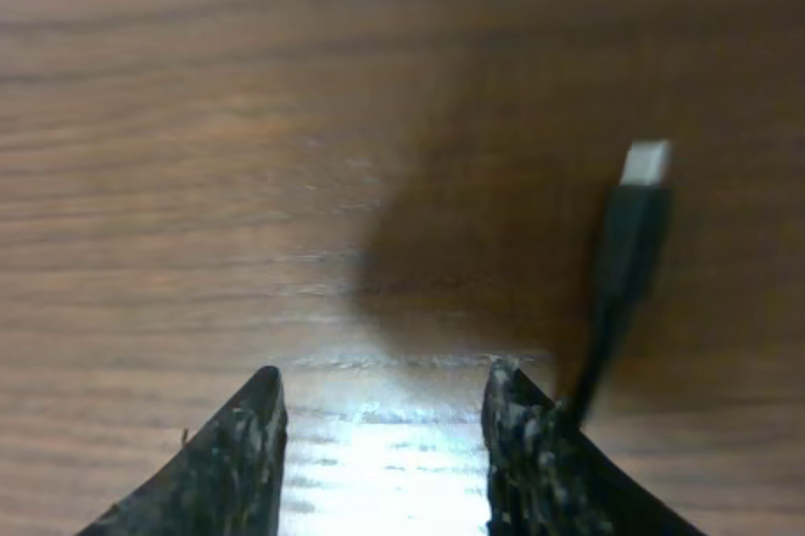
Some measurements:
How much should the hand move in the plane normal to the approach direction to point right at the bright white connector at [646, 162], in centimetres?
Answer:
right: 5 centimetres / up: 4 centimetres
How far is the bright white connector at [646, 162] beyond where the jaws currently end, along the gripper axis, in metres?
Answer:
0.03 metres
